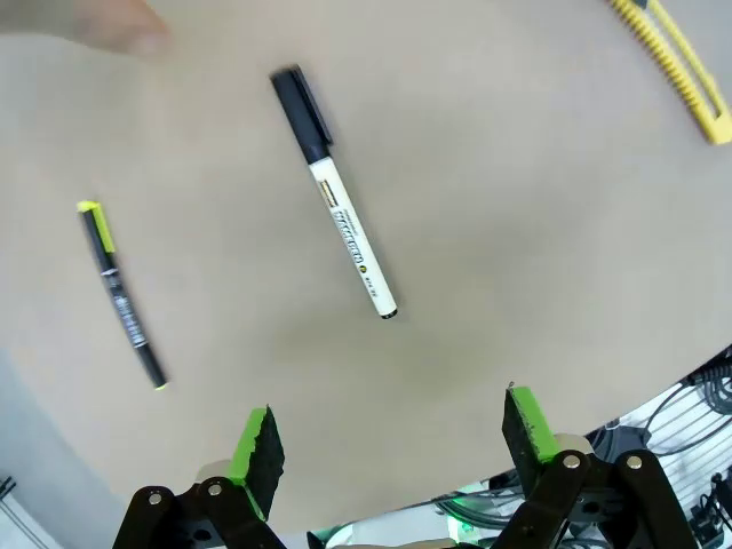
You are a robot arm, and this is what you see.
Tell me which of the spot at pixel (281, 487) and the spot at pixel (622, 104) is more distant from the lens. Answer: The spot at pixel (281, 487).
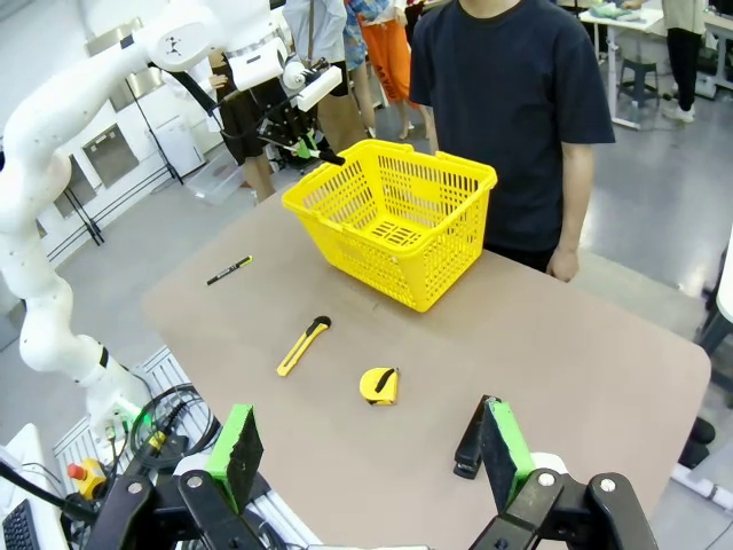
Tell me which of the spot at pixel (481, 28) and the spot at pixel (76, 207) is more distant from the lens. Answer: The spot at pixel (76, 207).
